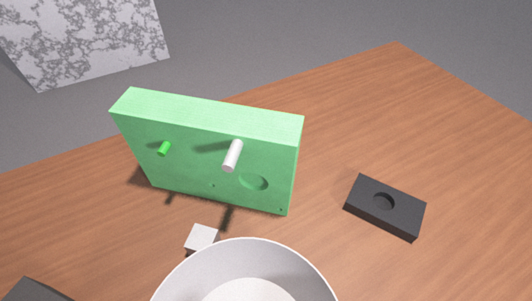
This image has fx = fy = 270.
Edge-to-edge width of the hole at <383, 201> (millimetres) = 28
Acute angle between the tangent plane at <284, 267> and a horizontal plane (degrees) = 77
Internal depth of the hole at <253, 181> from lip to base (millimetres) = 7
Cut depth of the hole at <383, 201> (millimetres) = 11
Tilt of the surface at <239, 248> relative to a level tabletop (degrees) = 78
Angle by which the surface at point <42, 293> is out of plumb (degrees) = 90
